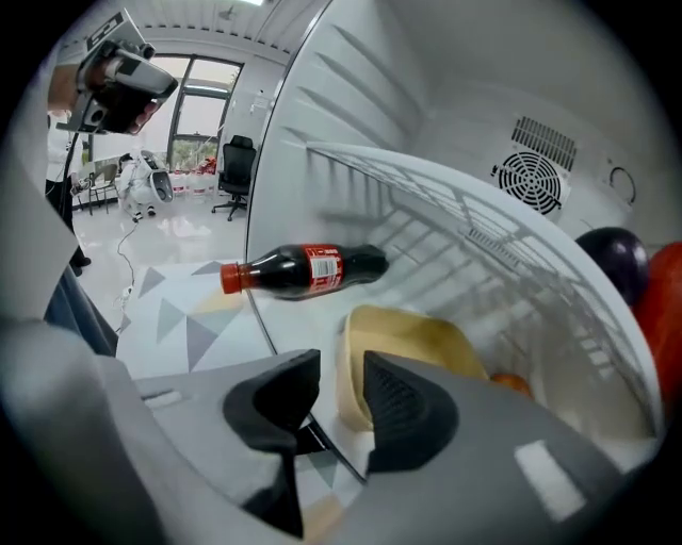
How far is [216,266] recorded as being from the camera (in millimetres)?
255

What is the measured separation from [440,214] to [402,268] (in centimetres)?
10.7

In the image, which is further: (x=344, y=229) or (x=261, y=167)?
(x=344, y=229)

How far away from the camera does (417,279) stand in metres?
0.250

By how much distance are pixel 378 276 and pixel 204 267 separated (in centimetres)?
32.0

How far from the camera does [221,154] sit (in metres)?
1.954

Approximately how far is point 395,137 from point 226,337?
13.67 inches

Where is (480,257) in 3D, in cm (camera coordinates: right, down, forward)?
(18.9, -2.1, 18.0)

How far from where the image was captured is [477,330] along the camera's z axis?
0.186m

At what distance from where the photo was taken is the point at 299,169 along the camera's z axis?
0.147 m

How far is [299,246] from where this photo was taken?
0.609ft

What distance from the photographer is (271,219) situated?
0.537 feet

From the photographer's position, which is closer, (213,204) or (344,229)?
(344,229)

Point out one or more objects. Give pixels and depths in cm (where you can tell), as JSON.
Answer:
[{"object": "shallow yellow container", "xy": [410, 346]}, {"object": "wire shelf", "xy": [501, 246]}, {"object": "cola bottle", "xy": [303, 268], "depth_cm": 17.3}]

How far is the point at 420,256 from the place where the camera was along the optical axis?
0.796 feet

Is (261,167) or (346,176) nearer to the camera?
(261,167)

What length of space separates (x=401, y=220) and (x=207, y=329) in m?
0.326

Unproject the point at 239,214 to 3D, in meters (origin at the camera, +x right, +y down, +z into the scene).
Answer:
(-1.481, -0.843, 2.027)
